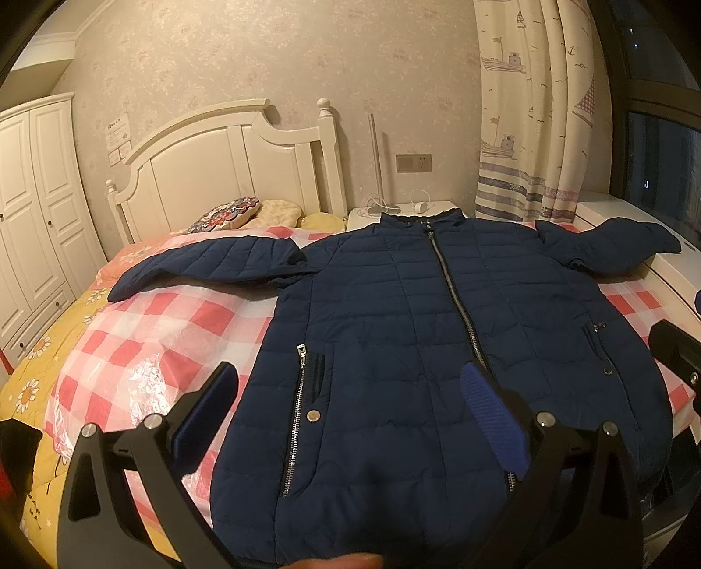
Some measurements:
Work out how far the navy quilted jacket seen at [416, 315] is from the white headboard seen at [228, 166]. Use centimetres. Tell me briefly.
Roughly 126.6 cm.
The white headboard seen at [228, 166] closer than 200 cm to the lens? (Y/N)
Y
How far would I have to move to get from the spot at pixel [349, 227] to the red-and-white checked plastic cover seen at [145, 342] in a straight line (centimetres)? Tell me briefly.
Approximately 92.9 cm.
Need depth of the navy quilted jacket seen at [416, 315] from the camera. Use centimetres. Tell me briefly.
About 33.0 cm.
